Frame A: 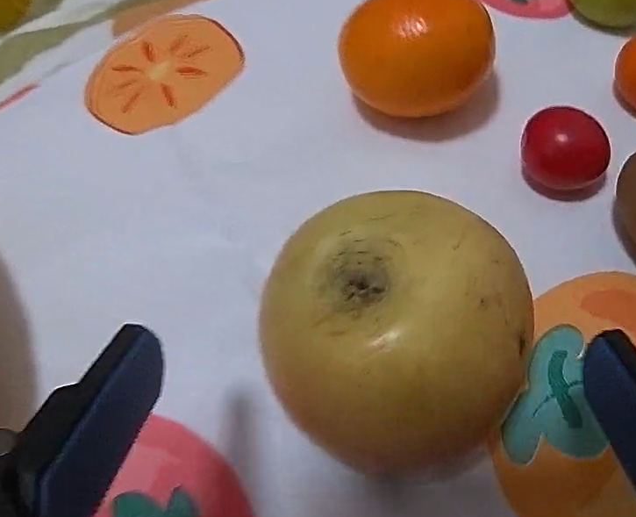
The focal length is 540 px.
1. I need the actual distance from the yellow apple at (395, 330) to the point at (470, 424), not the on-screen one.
0.028 m
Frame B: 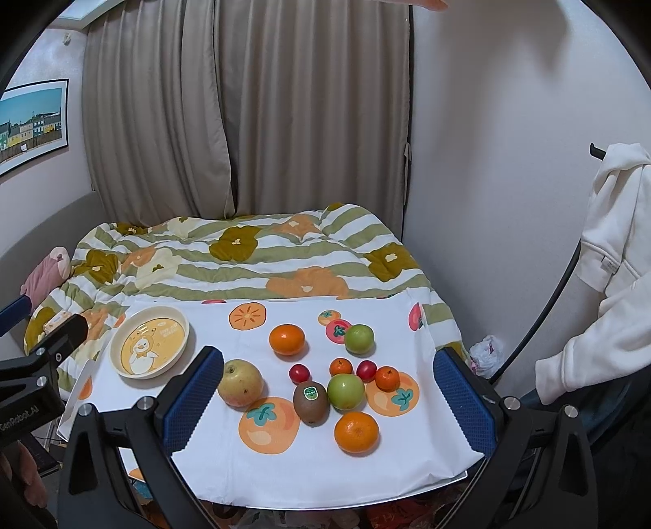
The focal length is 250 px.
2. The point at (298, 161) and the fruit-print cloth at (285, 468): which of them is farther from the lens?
The point at (298, 161)
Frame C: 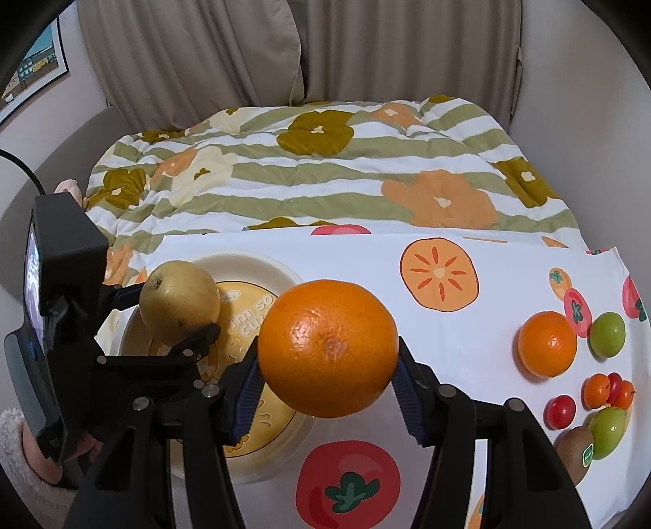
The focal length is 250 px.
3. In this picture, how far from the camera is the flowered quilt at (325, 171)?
0.611 m
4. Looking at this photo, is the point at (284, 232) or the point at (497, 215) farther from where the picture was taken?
The point at (497, 215)
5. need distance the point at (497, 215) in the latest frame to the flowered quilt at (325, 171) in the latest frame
0.446 m
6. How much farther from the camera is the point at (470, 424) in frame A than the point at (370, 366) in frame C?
0.025 m
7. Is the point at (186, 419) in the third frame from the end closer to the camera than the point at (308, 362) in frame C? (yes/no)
No
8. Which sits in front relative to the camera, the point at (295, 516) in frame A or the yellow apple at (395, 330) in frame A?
The yellow apple at (395, 330) in frame A
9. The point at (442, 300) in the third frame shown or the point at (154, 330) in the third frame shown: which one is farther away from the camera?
The point at (442, 300) in the third frame shown
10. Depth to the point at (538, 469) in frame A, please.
0.138 m
